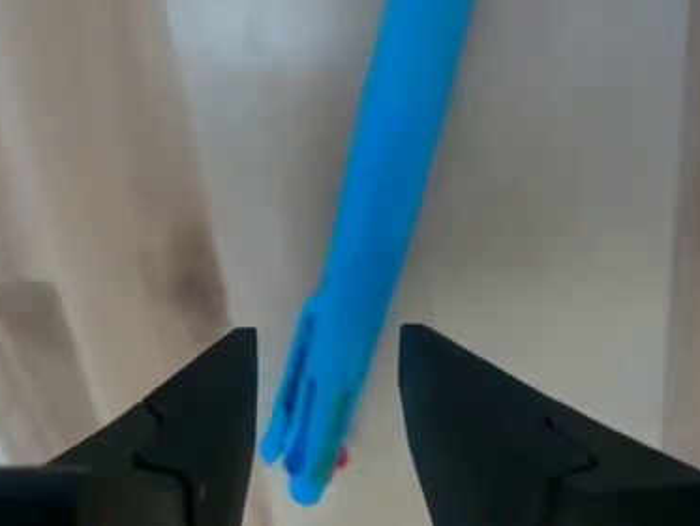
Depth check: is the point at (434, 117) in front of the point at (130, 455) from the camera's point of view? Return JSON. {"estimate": false}
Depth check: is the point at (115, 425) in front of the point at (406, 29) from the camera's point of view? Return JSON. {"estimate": true}
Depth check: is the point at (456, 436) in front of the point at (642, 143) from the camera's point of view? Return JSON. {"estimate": true}
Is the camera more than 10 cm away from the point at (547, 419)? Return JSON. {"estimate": false}
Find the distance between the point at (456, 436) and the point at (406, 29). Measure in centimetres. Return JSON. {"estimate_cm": 6}
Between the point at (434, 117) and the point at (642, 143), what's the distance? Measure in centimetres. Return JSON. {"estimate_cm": 4}
